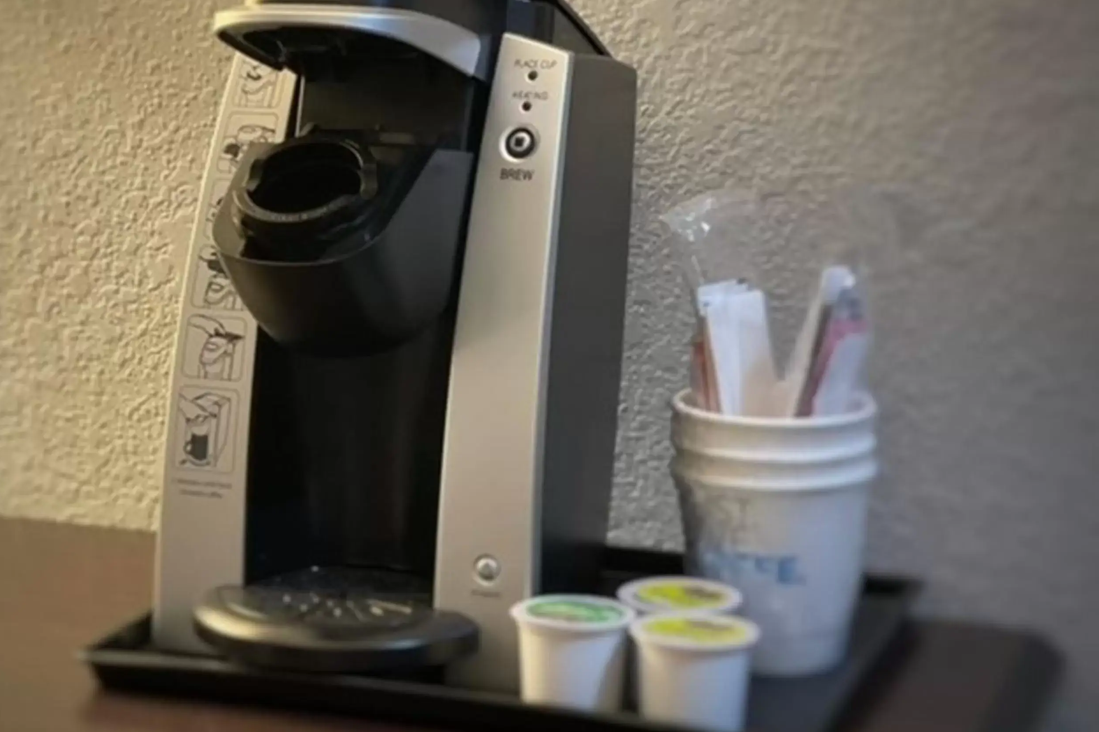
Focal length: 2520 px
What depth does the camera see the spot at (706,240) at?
around 110.2cm
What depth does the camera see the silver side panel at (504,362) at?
around 102.2cm
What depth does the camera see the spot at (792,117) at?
around 115.5cm
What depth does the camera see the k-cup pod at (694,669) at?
around 95.1cm
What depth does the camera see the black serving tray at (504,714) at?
around 97.2cm
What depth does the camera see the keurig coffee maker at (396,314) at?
around 101.5cm
